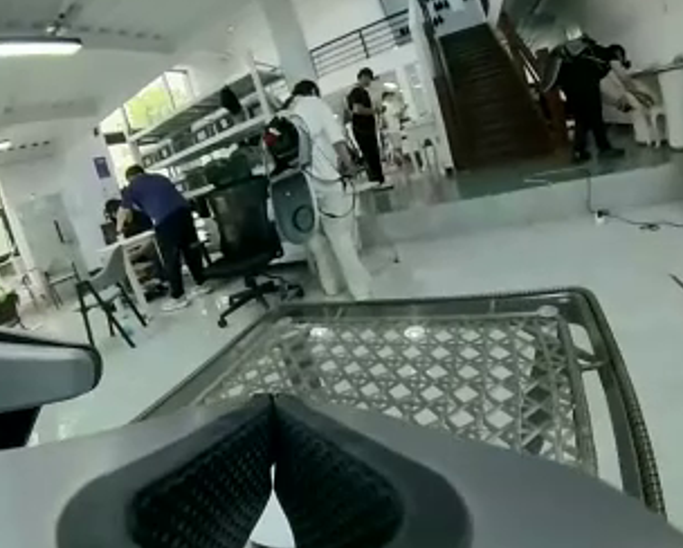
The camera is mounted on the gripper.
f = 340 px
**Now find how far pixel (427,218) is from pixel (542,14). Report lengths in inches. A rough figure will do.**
About 213 inches.

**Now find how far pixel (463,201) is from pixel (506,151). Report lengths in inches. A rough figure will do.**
About 81 inches.

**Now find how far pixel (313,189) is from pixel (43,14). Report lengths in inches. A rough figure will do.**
About 106 inches.

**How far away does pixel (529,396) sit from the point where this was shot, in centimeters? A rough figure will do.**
About 38 centimeters.

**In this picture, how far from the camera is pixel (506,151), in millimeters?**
About 4262 millimeters.

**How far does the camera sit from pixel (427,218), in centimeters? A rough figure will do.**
About 307 centimeters.

